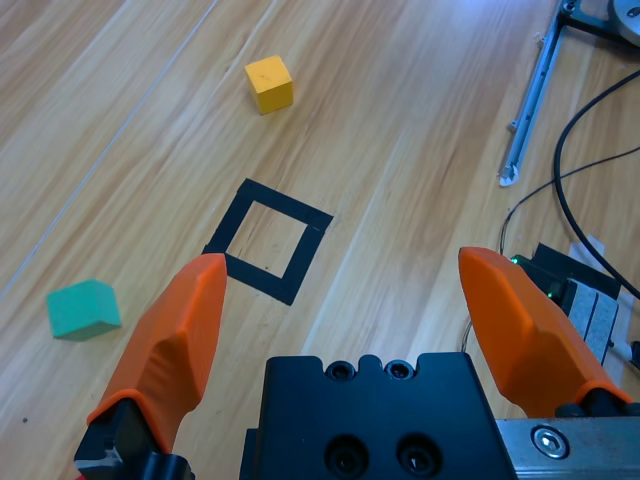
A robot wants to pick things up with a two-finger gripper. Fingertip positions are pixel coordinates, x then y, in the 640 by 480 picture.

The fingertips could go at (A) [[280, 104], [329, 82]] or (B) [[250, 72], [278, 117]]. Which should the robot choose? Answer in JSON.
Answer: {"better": "B", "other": "finger_hits_object"}

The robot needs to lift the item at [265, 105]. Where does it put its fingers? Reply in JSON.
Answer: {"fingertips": [[244, 101], [295, 83]]}

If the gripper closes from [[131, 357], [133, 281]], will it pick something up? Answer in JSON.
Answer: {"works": false, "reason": "slips"}

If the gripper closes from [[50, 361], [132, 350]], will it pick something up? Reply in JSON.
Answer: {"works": false, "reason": "slips"}

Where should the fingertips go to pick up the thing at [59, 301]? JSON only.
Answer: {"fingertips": [[76, 280], [107, 346]]}

